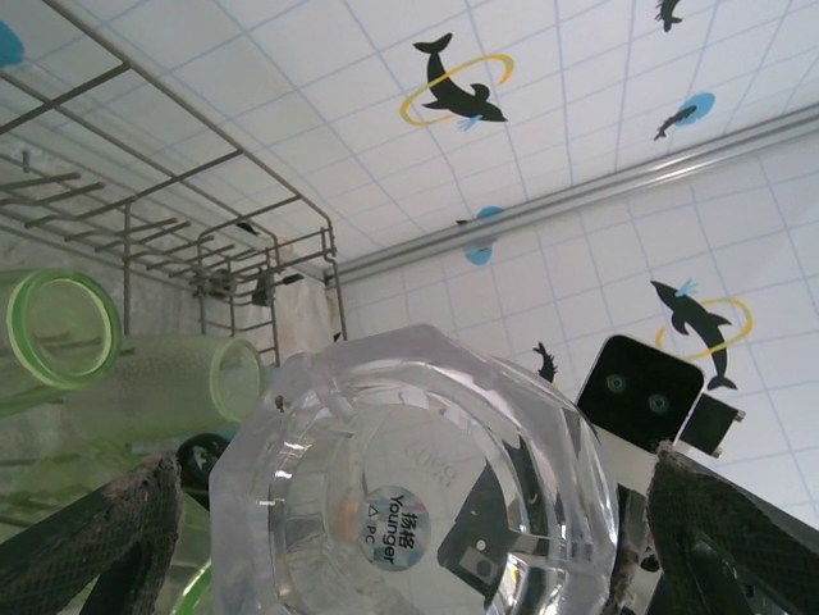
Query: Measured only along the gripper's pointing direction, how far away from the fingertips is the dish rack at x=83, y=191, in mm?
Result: 343 mm
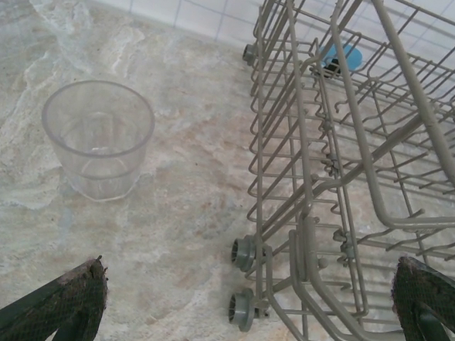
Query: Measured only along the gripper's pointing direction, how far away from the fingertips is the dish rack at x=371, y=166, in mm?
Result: 64 mm
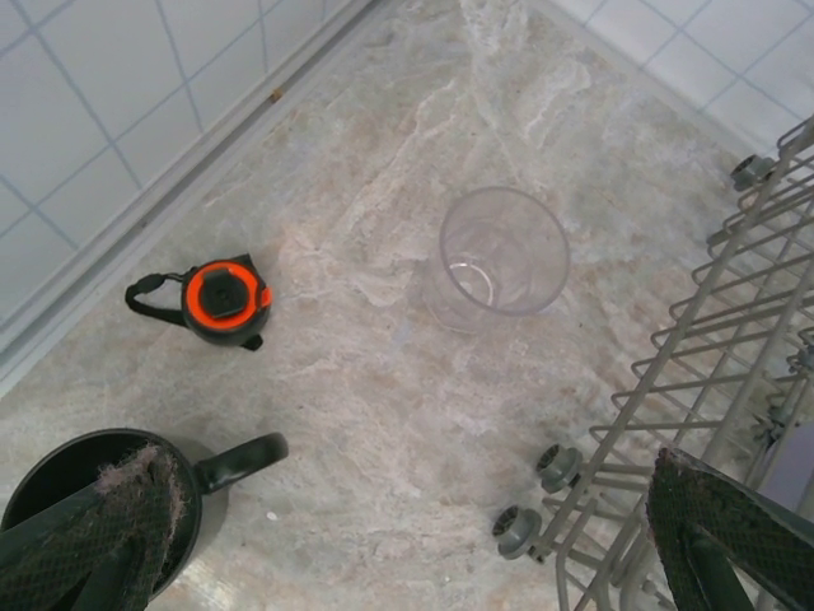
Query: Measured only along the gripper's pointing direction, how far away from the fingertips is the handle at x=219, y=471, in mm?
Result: 112 mm
